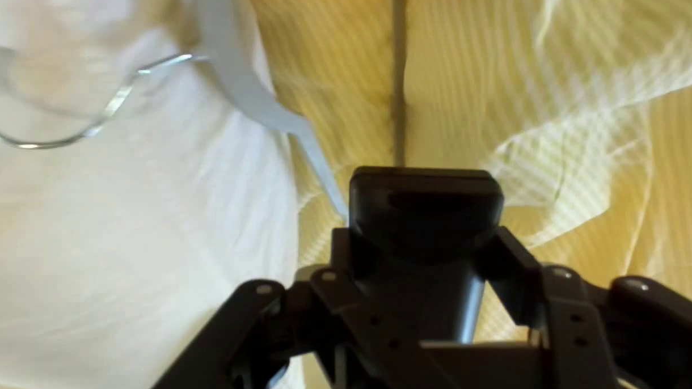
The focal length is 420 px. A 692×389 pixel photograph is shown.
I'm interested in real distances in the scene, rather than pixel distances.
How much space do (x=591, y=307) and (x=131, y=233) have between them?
21.5cm

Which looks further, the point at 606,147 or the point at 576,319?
the point at 606,147

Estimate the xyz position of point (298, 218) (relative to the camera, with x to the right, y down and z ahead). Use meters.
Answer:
(-0.041, 0.021, 0.361)

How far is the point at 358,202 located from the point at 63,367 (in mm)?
233

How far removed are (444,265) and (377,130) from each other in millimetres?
195

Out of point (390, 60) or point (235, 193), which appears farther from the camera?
point (390, 60)

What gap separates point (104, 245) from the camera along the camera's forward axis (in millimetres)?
220

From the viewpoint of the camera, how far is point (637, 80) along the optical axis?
0.817 ft

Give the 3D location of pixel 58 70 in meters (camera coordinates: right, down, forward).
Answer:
(-0.119, -0.051, 0.173)

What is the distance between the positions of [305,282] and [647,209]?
0.328 metres

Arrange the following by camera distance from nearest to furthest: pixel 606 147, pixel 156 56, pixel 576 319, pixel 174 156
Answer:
pixel 576 319
pixel 156 56
pixel 174 156
pixel 606 147

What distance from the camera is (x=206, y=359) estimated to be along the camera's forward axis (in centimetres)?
8.9

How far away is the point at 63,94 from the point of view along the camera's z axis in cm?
17.8

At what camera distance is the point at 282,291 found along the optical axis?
4.58 inches

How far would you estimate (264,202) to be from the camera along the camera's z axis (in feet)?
0.939

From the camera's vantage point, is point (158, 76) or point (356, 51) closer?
point (158, 76)

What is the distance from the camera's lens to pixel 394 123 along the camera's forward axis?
32.9 centimetres

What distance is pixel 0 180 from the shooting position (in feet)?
0.596

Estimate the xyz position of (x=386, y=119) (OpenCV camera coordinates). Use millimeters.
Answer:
(32, -59, 328)

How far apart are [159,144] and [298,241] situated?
0.172m

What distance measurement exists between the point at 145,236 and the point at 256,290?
145 millimetres

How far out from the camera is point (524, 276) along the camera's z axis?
0.430ft

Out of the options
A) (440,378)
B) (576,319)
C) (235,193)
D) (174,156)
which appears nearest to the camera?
(440,378)
